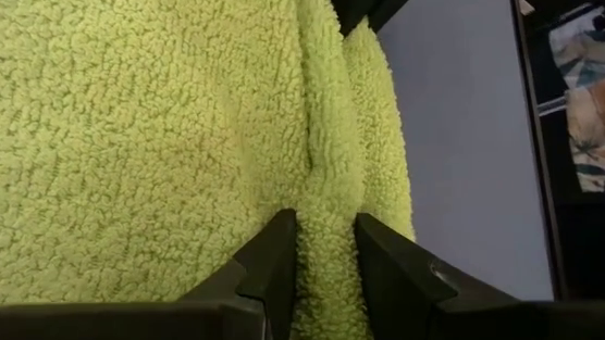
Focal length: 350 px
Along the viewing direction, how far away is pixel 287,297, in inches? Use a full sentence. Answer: The camera is separated from pixel 287,297 by 3.4 in.
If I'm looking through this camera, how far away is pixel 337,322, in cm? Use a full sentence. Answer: From where the picture was taken, pixel 337,322 is about 9.5 cm away.
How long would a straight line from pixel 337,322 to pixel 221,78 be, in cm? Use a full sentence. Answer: The real-world distance between pixel 337,322 and pixel 221,78 is approximately 8.0 cm.
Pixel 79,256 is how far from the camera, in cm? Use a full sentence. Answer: The range from the camera to pixel 79,256 is 8.4 cm.
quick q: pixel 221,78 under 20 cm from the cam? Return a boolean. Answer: true
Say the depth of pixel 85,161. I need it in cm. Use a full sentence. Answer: Pixel 85,161 has a depth from the camera of 8.8 cm.
